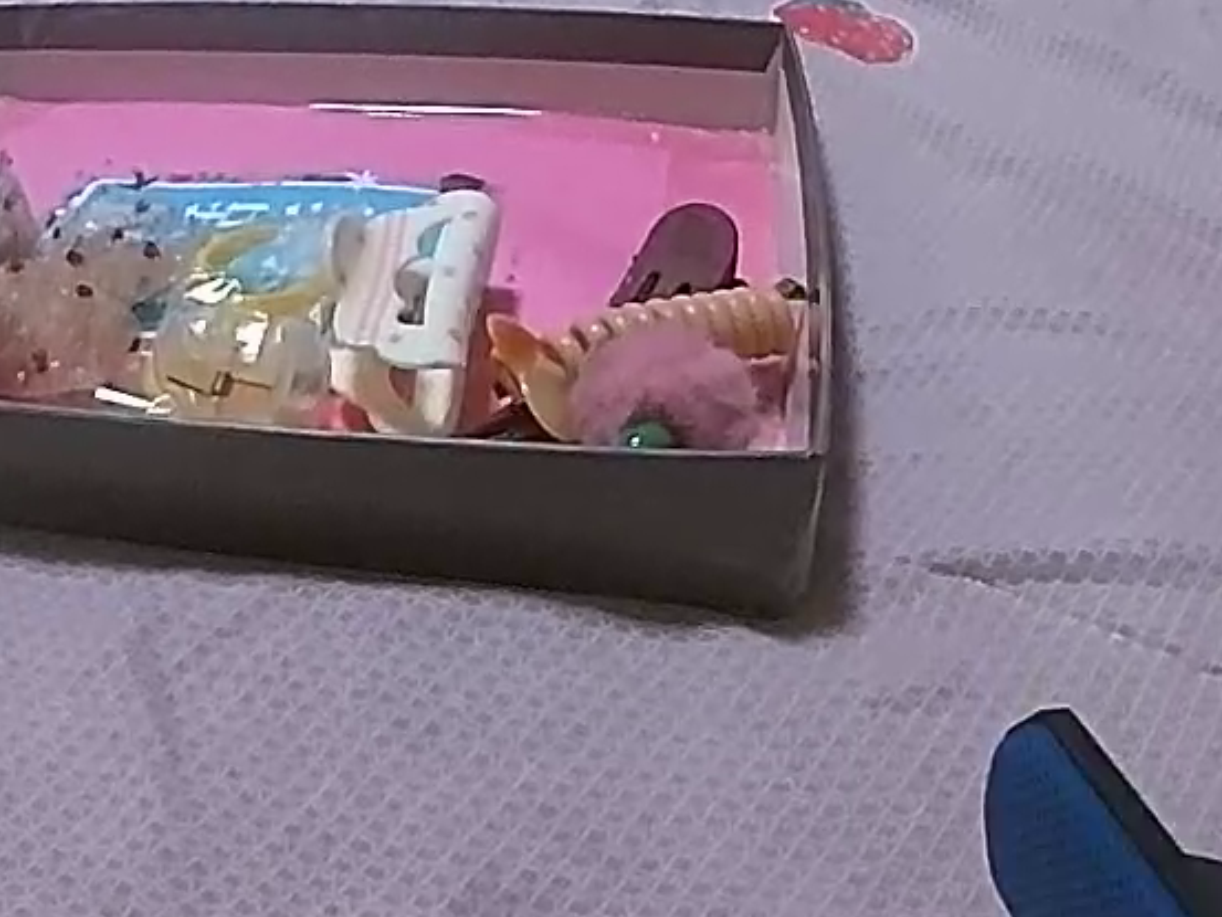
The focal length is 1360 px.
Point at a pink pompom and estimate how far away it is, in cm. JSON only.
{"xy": [666, 376], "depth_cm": 27.6}
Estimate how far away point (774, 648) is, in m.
0.257
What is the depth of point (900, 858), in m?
0.215
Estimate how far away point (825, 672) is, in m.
0.251
